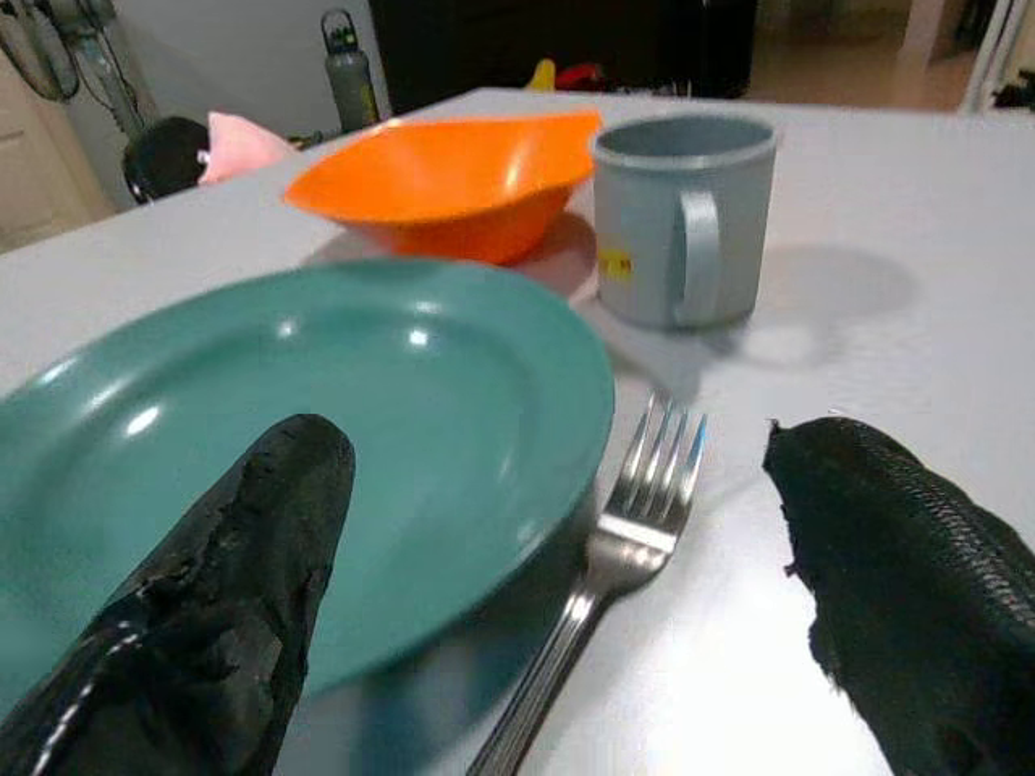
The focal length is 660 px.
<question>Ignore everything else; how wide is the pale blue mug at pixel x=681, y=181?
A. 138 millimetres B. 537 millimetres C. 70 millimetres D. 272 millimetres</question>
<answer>C.</answer>
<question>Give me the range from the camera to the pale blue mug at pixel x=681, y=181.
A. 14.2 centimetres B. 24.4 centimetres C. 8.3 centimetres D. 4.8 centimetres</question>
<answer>B.</answer>
